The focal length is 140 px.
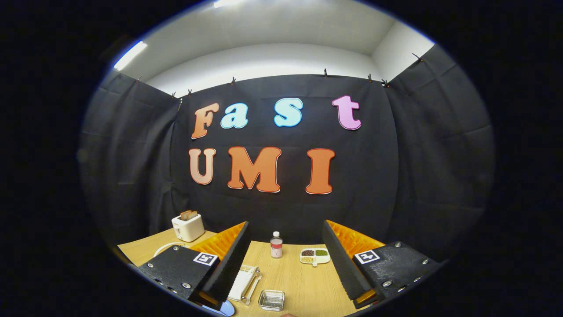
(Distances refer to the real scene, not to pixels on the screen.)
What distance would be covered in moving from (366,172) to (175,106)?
1.61 meters

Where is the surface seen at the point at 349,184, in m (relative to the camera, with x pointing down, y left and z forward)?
(0.130, -0.359, 0.754)

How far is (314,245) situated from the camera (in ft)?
2.24

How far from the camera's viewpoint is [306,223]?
778mm

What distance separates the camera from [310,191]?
787 mm

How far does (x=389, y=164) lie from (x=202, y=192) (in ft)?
4.16

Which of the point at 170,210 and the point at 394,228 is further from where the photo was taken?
the point at 170,210

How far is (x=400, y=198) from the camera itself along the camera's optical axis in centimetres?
67.4

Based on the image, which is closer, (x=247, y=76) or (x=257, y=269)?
(x=257, y=269)

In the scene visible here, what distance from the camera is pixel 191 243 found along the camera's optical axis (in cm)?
55.9

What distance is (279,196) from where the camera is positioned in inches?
31.91

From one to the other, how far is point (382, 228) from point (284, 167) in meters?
0.78

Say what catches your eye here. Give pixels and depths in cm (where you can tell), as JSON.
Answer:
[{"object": "small clear wire-mesh basket", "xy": [272, 300]}, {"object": "white cap", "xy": [276, 234], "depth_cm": 57.7}, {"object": "white slatted dish rack", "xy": [244, 281]}, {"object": "pale wooden table", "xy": [303, 286]}]

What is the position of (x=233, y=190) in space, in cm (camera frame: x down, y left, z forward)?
(19.3, 32.9, 85.7)

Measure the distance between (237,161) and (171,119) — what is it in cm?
79.6

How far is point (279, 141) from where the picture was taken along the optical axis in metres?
0.82

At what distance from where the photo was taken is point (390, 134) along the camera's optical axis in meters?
0.72

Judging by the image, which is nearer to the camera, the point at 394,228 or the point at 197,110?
the point at 394,228
